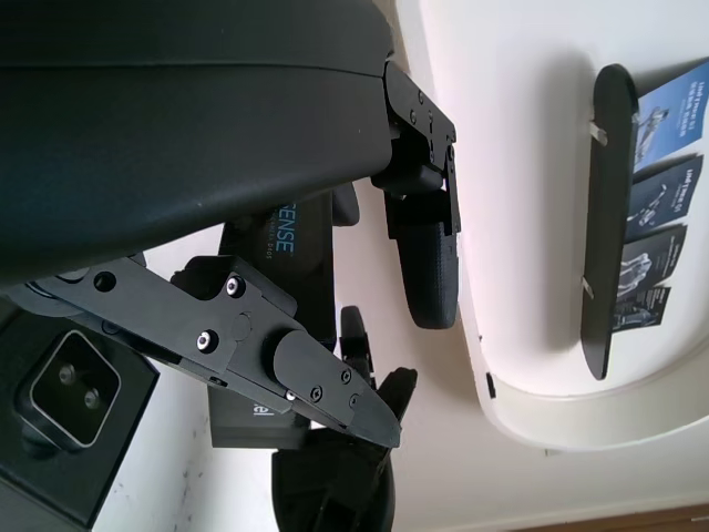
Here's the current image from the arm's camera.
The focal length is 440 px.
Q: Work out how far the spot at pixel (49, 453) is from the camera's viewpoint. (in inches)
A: 6.3 in
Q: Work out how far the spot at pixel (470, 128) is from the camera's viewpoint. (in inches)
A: 23.5 in
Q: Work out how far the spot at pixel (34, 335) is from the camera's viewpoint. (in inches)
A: 6.2 in
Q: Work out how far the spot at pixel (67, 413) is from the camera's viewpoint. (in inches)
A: 6.5 in
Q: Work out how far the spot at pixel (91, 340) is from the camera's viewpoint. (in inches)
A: 7.0 in
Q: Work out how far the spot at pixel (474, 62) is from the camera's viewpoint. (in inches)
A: 21.3 in
